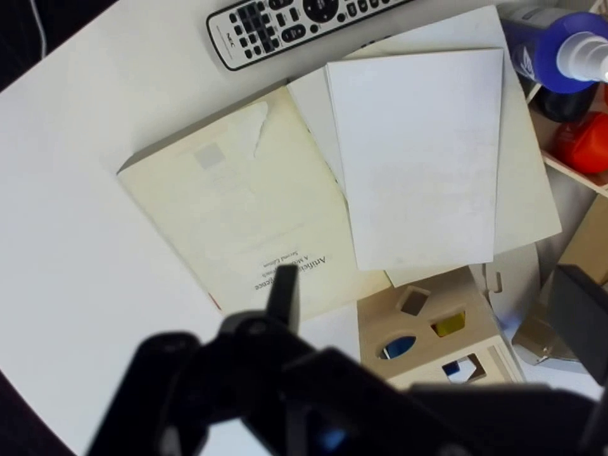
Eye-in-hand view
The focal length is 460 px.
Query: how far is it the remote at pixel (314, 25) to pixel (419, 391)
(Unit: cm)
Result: 38.3 cm
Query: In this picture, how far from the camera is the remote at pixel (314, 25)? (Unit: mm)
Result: 412 mm
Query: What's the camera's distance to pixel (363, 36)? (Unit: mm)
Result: 424 mm
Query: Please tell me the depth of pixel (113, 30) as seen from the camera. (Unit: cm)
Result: 43.3 cm
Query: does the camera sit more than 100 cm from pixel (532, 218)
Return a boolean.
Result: False
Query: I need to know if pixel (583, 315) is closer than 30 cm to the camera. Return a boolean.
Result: True
